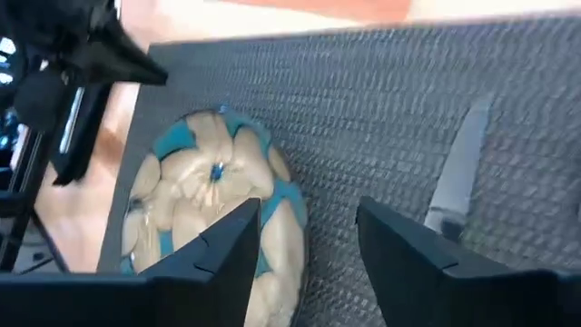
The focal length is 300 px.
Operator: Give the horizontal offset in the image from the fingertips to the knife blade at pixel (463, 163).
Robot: Right by 8.8 centimetres
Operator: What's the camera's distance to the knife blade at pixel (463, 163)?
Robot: 16.6 centimetres
